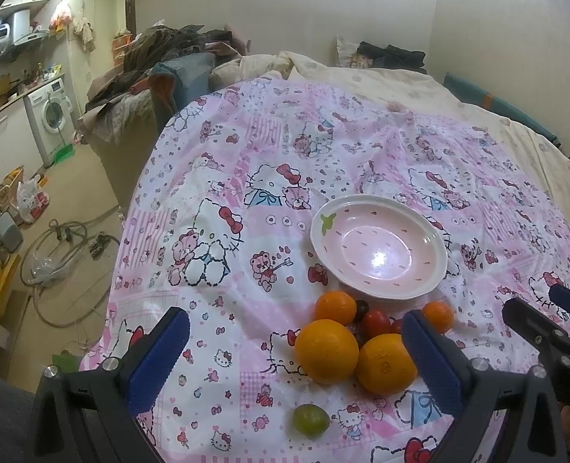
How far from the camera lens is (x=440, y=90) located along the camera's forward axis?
3.290ft

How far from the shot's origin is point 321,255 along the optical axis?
0.988ft

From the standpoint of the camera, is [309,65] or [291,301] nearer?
[291,301]

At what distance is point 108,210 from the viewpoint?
3.598 ft

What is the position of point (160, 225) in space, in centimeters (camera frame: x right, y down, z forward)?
(-18.9, -1.0, 34.9)

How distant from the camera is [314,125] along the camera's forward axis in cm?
56.6

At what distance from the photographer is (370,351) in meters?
0.204

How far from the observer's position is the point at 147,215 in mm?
367

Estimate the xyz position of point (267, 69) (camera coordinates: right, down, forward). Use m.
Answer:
(-0.078, -0.654, 0.857)

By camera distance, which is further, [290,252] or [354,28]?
[354,28]

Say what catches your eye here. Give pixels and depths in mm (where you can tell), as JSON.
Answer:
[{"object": "green fruit", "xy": [310, 420], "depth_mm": 162}, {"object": "pink strawberry-shaped plate", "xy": [378, 251], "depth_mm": 341}, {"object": "washing machine", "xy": [50, 114]}]

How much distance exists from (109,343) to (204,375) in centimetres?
15.6

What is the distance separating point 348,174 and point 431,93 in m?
1.056

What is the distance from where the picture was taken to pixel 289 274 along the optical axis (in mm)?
291

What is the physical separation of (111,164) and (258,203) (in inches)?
28.36

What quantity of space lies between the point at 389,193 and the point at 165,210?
1.270 ft

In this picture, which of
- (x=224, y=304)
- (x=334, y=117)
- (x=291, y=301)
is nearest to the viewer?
(x=224, y=304)

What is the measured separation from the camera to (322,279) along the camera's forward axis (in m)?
0.297
